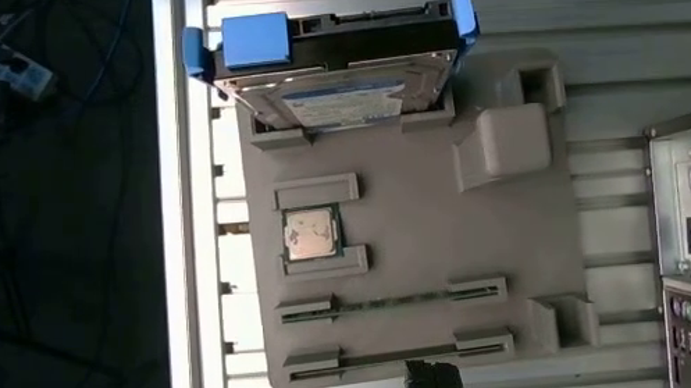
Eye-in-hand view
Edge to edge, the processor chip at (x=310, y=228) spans 3.5 centimetres.
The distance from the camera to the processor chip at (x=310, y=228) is 35.4 centimetres.
